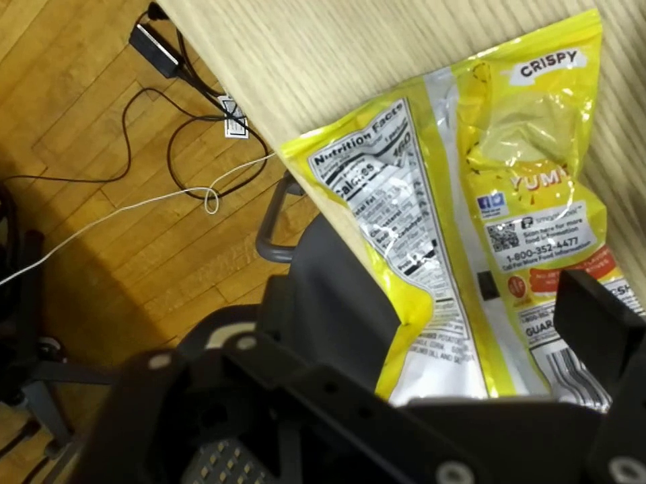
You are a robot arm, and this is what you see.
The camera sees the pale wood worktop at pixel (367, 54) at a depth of 21.0 centimetres.
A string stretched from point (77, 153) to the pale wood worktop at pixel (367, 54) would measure 118.0 centimetres.
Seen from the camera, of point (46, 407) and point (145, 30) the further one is point (46, 407).
